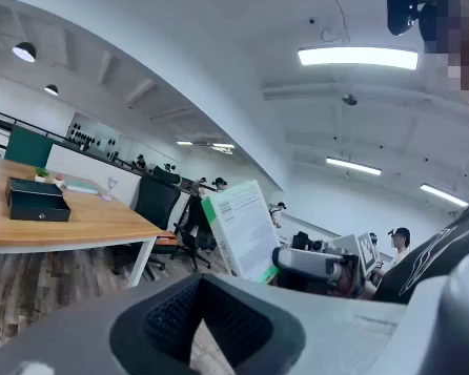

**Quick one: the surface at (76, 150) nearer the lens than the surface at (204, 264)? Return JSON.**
{"result": true}

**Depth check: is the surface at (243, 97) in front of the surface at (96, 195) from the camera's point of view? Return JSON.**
{"result": false}

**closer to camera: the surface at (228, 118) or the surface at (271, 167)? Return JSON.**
{"result": "surface at (228, 118)"}

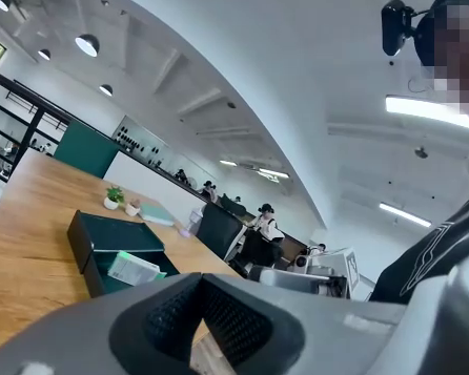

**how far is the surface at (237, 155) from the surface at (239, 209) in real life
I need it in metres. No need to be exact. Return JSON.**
{"result_m": 4.4}

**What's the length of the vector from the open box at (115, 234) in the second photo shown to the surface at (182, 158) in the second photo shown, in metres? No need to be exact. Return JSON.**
{"result_m": 6.2}

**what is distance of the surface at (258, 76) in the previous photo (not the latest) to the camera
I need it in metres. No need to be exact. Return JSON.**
{"result_m": 2.8}

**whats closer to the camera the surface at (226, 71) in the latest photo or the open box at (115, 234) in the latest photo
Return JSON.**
{"result": "open box at (115, 234) in the latest photo"}

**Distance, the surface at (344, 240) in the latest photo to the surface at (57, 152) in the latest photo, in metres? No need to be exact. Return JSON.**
{"result_m": 5.6}

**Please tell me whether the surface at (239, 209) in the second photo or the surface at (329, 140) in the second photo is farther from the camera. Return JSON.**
{"result": "surface at (329, 140) in the second photo"}

